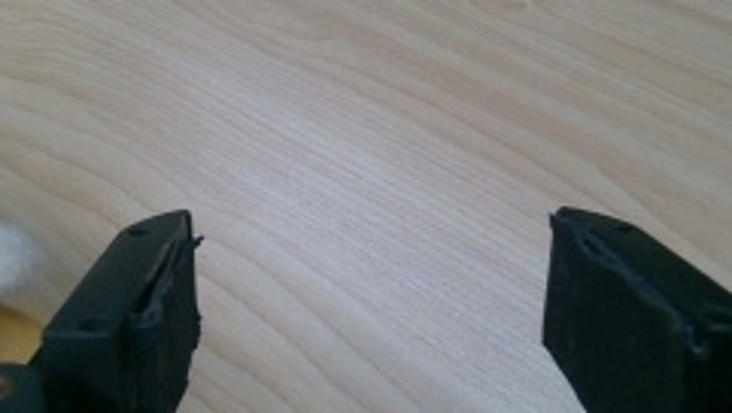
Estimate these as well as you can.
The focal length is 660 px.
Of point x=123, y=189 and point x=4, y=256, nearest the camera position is point x=4, y=256.
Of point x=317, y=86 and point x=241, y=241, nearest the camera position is point x=241, y=241.
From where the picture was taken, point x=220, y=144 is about 0.264 meters away.
